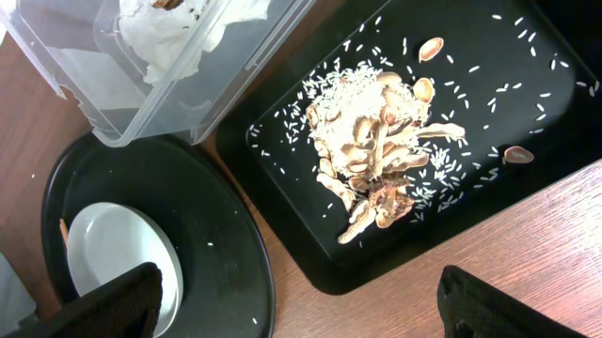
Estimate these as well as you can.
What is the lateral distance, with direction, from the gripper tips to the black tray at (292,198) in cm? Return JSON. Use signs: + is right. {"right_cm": -0.8}
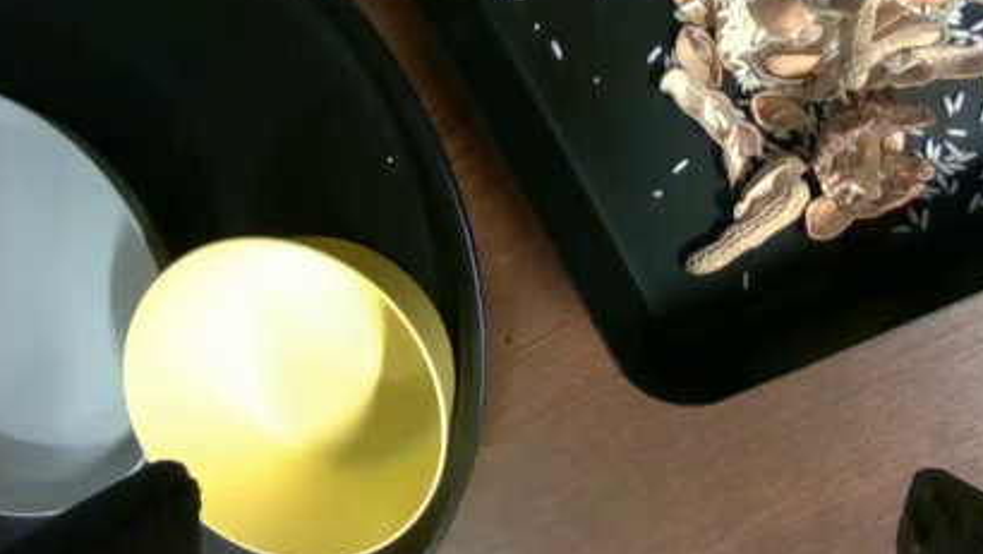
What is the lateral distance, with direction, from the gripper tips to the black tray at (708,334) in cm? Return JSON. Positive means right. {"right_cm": 5.7}
